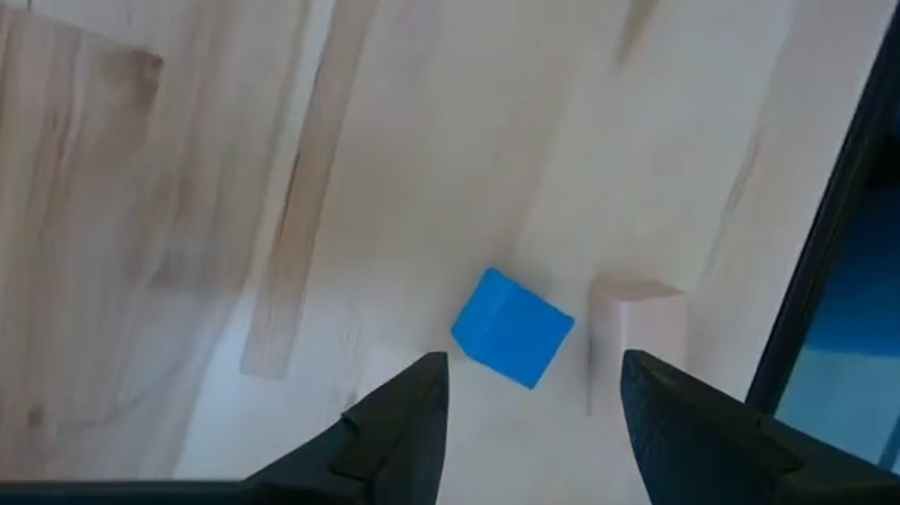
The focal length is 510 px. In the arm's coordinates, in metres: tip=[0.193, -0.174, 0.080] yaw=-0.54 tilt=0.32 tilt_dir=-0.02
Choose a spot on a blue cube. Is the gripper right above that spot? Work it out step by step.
Blue cube: pixel (512, 329)
Where the gripper would land: (451, 291)
Gap right in the picture: about 0.014 m
Gap up in the picture: about -0.007 m
Picture right, in the arm's axes = (cos(yaw), sin(yaw)) = (cos(-0.54), sin(-0.54)) = (0.858, -0.514)
Picture up, in the arm's axes = (-sin(yaw), cos(yaw)) = (0.514, 0.858)
Move = gap right * picture right + gap up * picture up = 0.014 * (0.858, -0.514) + (-0.007) * (0.514, 0.858) = (0.008, -0.013) m
Goal = tip + move = (0.193, -0.174) + (0.008, -0.013) = (0.201, -0.187) m
Length of the move = sqrt(0.008^2 + (-0.013)^2) = 0.015 m
Lined up (within 0.02 m)? 0.015 < 0.02, so yes
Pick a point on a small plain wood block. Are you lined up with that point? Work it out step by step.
Small plain wood block: pixel (633, 322)
Where the gripper would land: (451, 291)
Gap right in the picture: about 0.074 m
Gap up in the picture: about -0.015 m
Picture right, in the arm's axes = (cos(yaw), sin(yaw)) = (cos(-0.54), sin(-0.54)) = (0.858, -0.514)
Picture up, in the arm's axes = (-sin(yaw), cos(yaw)) = (0.514, 0.858)
Move = gap right * picture right + gap up * picture up = 0.074 * (0.858, -0.514) + (-0.015) * (0.514, 0.858) = (0.056, -0.051) m
Goal = tip + move = (0.193, -0.174) + (0.056, -0.051) = (0.249, -0.225) m
Length of the move = sqrt(0.056^2 + (-0.051)^2) = 0.076 m
Lined up (within 0.02 m)? 0.076 >= 0.02, so no
